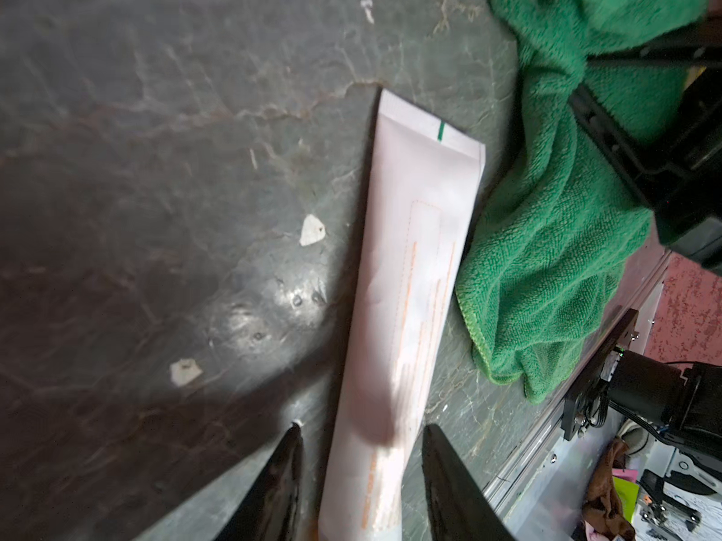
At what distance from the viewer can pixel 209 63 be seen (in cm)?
6.6

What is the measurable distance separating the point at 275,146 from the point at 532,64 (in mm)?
120

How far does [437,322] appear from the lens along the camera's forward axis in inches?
4.56

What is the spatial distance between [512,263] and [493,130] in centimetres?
5.8

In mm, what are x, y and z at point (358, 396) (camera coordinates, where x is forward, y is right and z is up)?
(111, -1, -43)

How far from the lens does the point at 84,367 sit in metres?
0.066

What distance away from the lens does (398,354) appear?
0.110m

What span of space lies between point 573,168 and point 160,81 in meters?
0.155

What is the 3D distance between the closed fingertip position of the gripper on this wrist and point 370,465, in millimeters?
28

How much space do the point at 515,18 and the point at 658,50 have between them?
0.189ft

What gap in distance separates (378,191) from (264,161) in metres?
0.036

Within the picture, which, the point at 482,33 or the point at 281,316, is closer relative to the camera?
the point at 281,316

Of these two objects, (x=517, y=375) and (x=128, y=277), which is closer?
(x=128, y=277)

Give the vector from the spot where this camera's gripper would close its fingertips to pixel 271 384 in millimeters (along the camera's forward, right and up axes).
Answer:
(0, -29, 16)

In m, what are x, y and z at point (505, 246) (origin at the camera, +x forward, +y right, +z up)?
(0.132, 0.063, 0.010)

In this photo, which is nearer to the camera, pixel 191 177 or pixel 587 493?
pixel 191 177

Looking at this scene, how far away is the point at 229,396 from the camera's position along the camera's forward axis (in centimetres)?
8.8

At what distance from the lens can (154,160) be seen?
0.064 m

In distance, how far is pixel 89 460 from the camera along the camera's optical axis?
2.79 inches

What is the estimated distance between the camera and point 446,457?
0.256 feet

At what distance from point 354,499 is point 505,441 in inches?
6.98

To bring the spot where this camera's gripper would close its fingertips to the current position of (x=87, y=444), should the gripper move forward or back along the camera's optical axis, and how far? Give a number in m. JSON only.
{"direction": "back", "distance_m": 0.026}

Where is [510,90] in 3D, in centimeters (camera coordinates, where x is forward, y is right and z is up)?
(13.2, 6.6, 7.4)

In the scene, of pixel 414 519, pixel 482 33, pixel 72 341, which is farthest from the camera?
pixel 414 519

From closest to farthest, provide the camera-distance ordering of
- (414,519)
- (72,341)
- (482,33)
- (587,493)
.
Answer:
(72,341), (482,33), (414,519), (587,493)

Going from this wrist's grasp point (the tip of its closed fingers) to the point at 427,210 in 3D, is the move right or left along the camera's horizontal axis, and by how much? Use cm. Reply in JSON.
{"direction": "right", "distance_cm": 2.2}

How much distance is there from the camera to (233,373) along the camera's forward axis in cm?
8.7
